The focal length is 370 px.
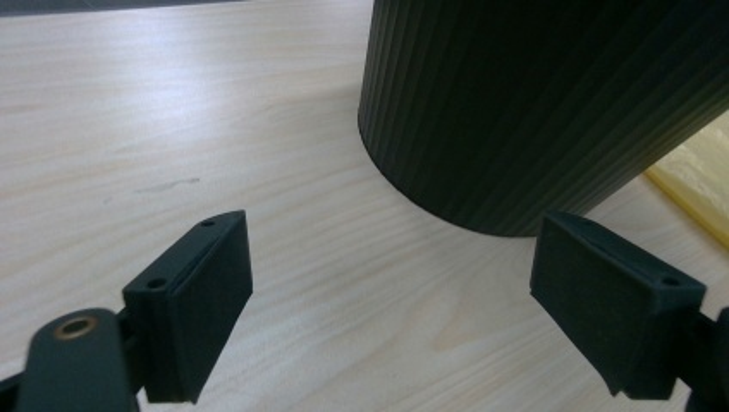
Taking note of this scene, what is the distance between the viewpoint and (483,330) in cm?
20.6

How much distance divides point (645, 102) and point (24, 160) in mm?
320

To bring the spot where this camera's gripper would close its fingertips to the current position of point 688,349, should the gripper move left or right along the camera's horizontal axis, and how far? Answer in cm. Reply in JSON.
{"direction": "right", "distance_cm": 4.6}

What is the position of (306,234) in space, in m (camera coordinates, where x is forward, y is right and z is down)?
(0.221, -0.034, 0.016)

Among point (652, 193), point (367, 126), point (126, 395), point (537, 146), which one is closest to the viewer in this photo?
point (126, 395)

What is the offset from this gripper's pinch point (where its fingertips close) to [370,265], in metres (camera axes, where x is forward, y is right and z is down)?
(0.104, -0.006, 0.027)

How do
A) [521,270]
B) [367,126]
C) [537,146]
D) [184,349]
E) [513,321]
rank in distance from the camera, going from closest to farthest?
[184,349], [537,146], [513,321], [521,270], [367,126]

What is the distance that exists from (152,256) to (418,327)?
0.481 feet

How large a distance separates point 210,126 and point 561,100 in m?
0.215

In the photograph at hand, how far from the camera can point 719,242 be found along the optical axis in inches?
11.03

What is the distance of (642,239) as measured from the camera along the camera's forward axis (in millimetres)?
267

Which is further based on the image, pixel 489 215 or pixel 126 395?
pixel 489 215

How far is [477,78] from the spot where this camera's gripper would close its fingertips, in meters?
0.096

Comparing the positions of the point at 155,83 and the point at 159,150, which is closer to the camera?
the point at 159,150

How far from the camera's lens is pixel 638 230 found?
272 mm

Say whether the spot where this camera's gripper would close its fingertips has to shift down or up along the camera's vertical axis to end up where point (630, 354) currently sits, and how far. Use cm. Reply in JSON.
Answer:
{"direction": "down", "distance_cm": 2.0}

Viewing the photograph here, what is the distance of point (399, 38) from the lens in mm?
192

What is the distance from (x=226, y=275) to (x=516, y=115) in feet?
0.481

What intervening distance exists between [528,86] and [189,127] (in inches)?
8.31

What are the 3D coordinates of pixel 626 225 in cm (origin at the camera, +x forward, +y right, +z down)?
(27.3, 19.4, 1.4)

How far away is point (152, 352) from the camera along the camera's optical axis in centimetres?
6.7

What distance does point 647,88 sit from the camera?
0.480ft

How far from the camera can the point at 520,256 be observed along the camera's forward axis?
0.239 m

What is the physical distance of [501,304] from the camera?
0.711 ft

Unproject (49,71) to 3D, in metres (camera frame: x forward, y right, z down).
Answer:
(0.261, -0.222, -0.096)

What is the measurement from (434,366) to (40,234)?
21.5 cm

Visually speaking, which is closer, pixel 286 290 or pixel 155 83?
pixel 286 290
